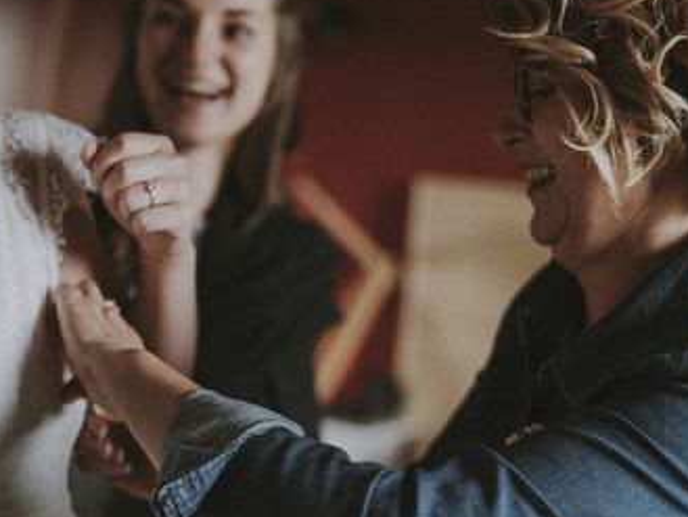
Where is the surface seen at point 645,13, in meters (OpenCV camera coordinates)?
(0.25, -0.21, 1.07)

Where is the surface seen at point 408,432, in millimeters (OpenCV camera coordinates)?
(241, 649, 4677)

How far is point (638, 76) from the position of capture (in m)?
1.06

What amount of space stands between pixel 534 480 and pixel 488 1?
48cm

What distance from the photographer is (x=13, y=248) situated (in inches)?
43.6

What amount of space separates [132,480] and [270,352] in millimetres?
423

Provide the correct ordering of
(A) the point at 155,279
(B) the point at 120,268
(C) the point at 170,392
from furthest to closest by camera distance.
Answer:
(B) the point at 120,268
(A) the point at 155,279
(C) the point at 170,392

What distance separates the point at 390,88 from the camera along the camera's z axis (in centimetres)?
548

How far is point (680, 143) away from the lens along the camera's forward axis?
110cm

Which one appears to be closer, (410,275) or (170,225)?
(170,225)

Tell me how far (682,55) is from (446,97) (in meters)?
4.34

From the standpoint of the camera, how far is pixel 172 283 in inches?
47.3

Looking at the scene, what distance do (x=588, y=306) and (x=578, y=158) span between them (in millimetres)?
221

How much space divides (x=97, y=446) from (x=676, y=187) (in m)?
0.60

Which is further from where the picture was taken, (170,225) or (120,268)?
(120,268)

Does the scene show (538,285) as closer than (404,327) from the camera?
Yes

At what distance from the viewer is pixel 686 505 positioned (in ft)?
3.02

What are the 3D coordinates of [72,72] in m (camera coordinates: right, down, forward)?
(-0.97, -0.67, 4.43)

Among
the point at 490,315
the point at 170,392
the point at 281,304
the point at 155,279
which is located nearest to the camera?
the point at 170,392

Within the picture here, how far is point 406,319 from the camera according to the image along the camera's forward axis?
5362mm

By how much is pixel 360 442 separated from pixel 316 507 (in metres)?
3.30

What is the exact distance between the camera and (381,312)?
5475 mm

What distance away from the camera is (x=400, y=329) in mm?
5384
